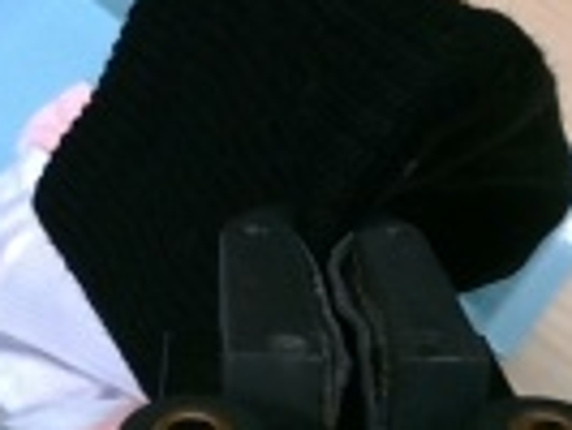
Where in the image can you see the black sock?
[298,126]

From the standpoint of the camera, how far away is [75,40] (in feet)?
1.321

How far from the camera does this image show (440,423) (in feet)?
0.256

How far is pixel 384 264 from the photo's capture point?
94 millimetres

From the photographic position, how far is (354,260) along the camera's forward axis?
100 millimetres

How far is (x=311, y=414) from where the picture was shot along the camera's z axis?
3.13 inches

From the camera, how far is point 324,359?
0.079 m

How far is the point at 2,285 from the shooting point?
1.115 ft

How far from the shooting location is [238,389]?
3.08 inches
